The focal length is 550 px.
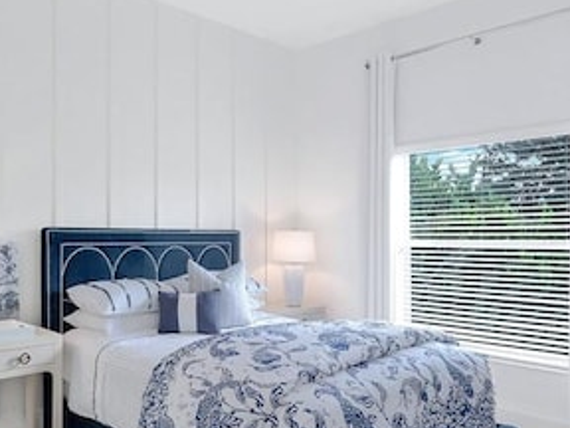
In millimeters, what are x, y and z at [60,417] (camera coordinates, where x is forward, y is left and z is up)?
(2861, 1216, -1096)

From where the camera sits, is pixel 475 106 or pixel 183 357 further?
pixel 475 106

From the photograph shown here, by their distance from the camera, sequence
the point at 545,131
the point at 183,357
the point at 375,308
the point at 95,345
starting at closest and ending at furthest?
the point at 183,357
the point at 95,345
the point at 545,131
the point at 375,308

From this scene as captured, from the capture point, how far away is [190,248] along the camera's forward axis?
13.1 feet

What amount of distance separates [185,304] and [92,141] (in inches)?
49.3

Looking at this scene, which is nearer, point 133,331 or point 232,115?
point 133,331

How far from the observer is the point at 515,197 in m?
3.78

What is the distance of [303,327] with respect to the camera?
8.63ft

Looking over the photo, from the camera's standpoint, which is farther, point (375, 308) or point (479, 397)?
point (375, 308)

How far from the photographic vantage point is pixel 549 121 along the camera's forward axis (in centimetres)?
353

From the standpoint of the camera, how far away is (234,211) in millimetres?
4430

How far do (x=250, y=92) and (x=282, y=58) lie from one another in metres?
0.55

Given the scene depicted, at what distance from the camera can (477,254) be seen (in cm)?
397

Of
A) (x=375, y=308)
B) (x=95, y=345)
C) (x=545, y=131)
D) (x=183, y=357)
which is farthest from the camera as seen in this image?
(x=375, y=308)

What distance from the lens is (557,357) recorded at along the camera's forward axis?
357 centimetres

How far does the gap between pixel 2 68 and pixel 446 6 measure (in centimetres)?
296

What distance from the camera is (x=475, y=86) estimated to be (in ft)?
12.7

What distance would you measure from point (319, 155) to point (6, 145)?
2525mm

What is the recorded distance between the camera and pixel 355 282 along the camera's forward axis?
175 inches

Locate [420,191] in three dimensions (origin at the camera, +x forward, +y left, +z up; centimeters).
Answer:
(429, -102, 16)

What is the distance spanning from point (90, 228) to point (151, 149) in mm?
743

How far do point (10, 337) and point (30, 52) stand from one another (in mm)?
1671

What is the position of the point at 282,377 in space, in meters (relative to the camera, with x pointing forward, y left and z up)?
(1.99, 0.02, -0.60)
